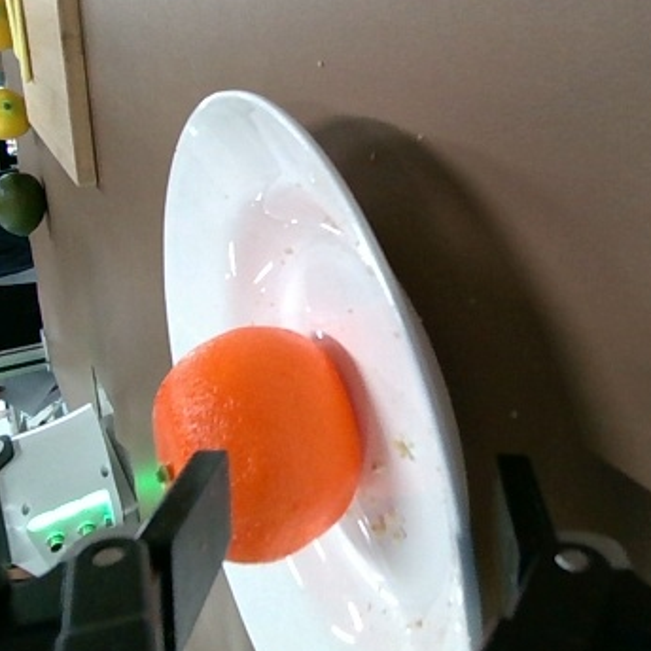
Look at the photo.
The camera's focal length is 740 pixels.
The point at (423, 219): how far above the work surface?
0.000 m.

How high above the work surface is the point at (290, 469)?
0.035 m.

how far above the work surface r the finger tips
0.039 m.

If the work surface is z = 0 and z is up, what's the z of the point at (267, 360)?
0.032 m.

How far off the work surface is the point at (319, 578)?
0.015 m.

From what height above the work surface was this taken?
0.107 m.

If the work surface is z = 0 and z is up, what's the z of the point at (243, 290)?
0.016 m.

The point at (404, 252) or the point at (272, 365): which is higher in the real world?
The point at (272, 365).

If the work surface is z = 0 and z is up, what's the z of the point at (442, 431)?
0.034 m.

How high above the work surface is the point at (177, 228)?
0.033 m.

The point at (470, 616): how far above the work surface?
0.034 m.

